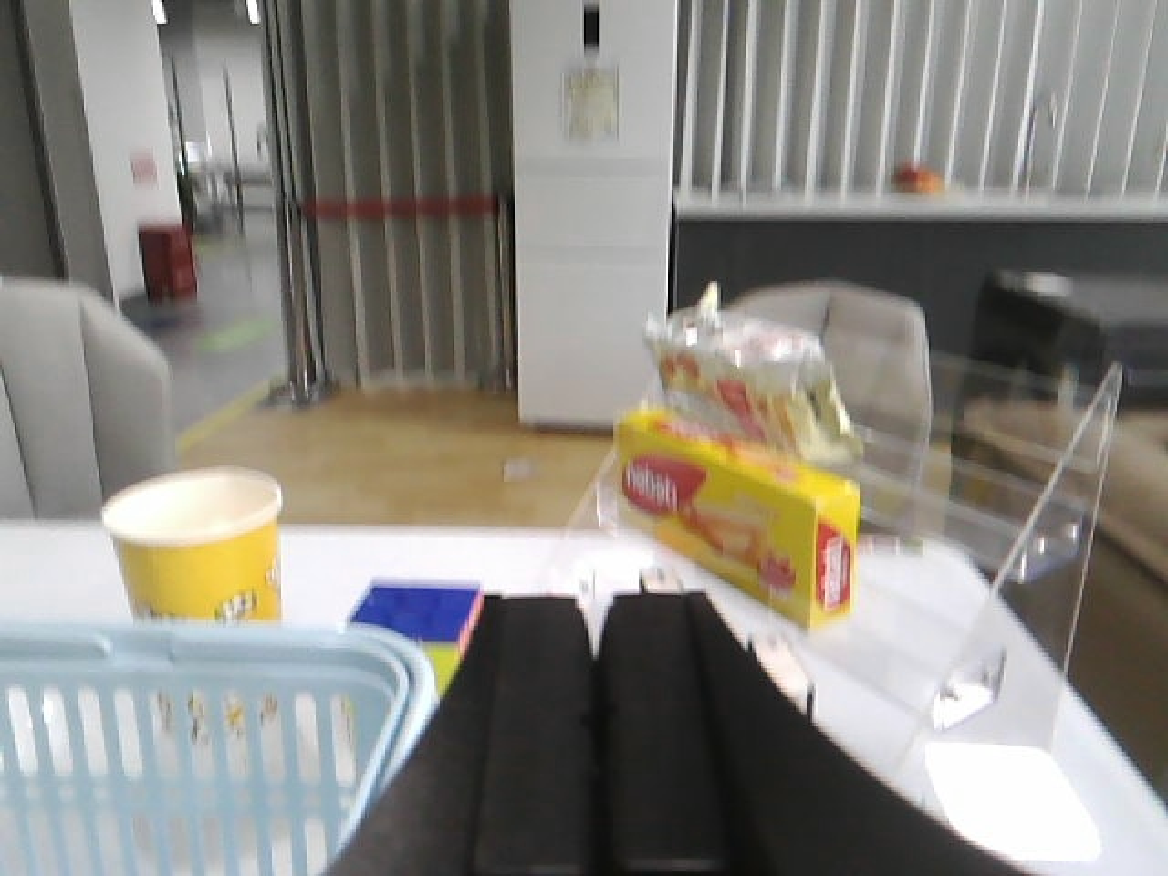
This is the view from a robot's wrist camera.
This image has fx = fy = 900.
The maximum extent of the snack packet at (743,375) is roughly 6.2 in.
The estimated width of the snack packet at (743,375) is 3.1 in.
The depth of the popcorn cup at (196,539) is 23.5 in.
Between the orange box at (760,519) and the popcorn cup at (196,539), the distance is 14.5 in.
